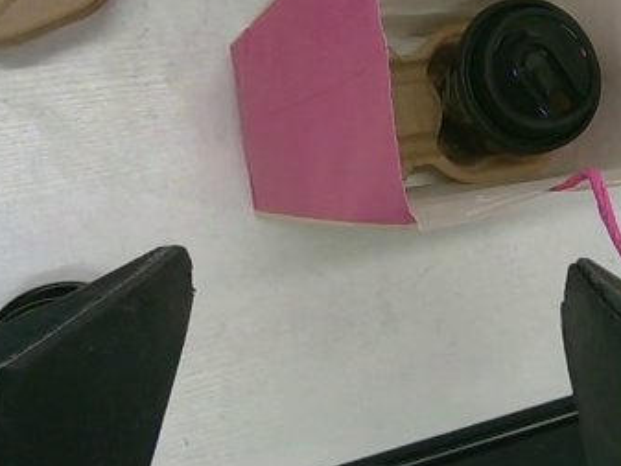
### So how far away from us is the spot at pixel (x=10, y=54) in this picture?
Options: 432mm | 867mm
432mm

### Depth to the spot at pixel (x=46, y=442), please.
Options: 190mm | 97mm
97mm

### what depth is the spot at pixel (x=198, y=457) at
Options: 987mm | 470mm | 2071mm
470mm

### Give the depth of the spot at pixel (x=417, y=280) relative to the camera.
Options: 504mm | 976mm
504mm

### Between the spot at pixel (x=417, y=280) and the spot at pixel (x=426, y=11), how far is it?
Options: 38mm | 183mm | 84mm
183mm

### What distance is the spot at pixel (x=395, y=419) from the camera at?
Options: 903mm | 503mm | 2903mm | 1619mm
503mm

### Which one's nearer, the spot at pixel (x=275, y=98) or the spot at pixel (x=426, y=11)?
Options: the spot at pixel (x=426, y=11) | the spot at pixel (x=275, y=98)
the spot at pixel (x=275, y=98)

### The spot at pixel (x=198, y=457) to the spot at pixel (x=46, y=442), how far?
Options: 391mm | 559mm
391mm

